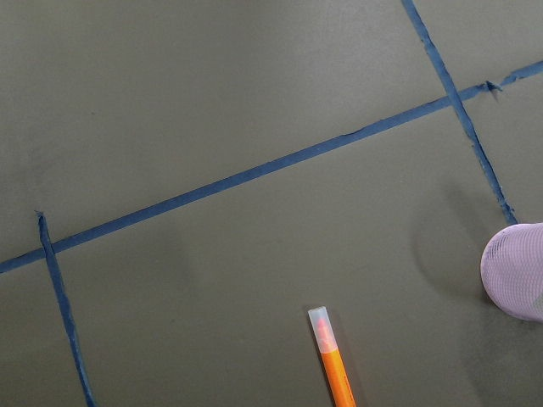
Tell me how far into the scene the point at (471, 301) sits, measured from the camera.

340 mm, roughly.

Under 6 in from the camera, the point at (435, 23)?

no

